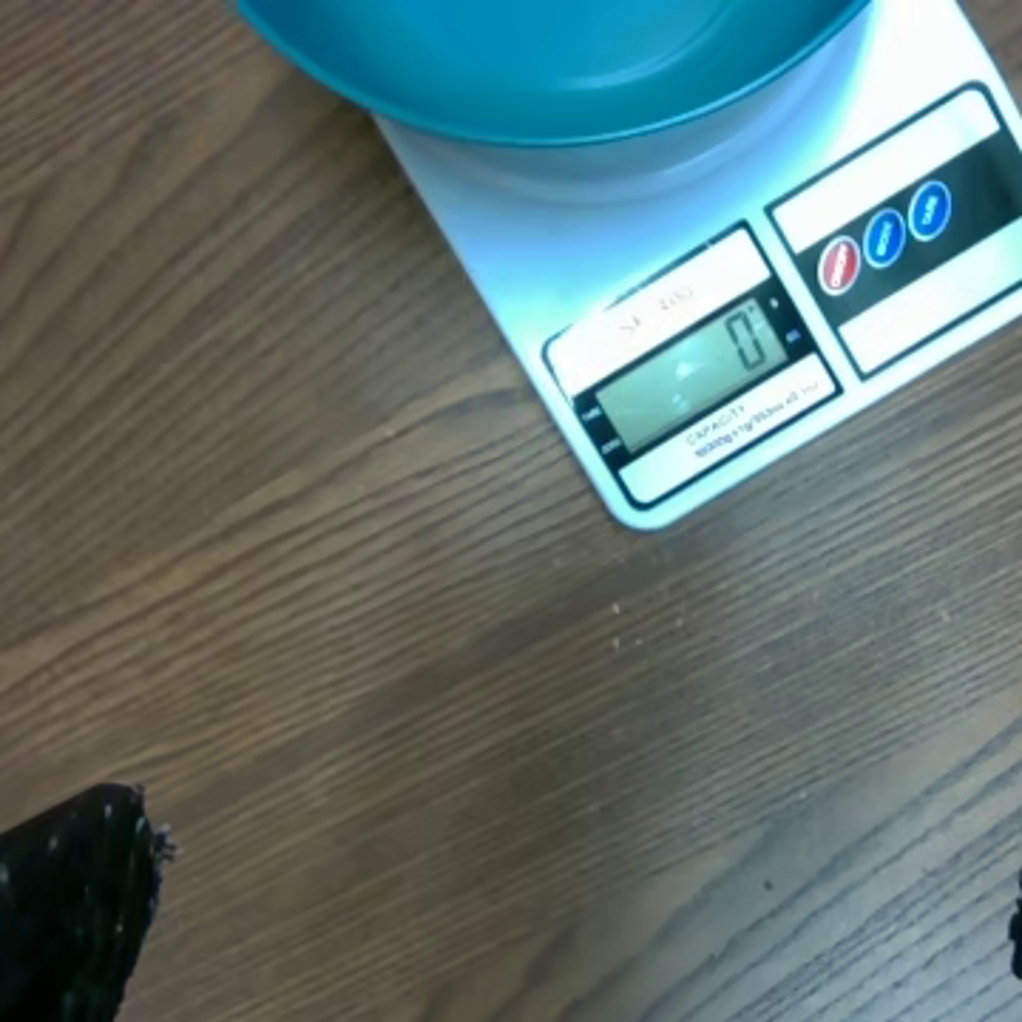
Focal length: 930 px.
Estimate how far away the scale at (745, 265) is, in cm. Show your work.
Physical span: about 15.0 cm
Edges: (507, 334), (985, 55)
Apparent span = sqrt((985 - 507)^2 + (334 - 55)^2) = 553 px
Depth = focal length * physical span / apparent span = 930 * 15.0 / 553 = 25.2 cm
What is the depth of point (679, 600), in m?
0.280
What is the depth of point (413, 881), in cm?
28.8
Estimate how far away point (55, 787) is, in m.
0.295
